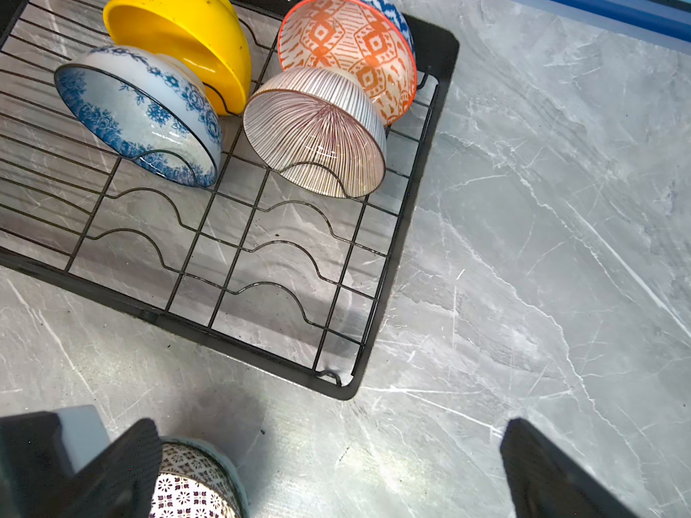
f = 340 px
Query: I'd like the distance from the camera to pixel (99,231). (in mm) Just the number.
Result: 301
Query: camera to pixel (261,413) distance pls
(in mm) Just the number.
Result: 290
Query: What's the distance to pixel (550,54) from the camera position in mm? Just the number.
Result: 357
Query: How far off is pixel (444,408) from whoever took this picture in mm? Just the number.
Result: 299
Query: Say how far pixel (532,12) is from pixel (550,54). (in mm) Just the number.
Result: 51
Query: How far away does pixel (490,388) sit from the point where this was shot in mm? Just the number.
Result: 303
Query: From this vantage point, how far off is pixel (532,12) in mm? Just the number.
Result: 364
